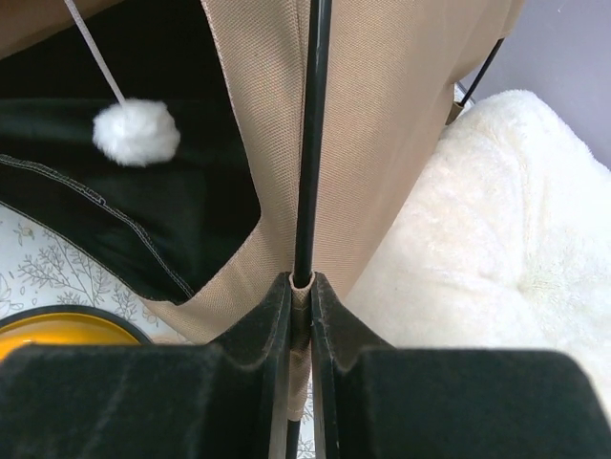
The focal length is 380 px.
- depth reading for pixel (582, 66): 38.7 centimeters
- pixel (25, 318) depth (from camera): 33.4 centimeters
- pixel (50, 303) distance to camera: 34.4 centimeters
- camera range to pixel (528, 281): 35.1 centimeters
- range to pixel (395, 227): 33.8 centimeters
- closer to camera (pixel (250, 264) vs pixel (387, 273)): Pixel (250, 264)
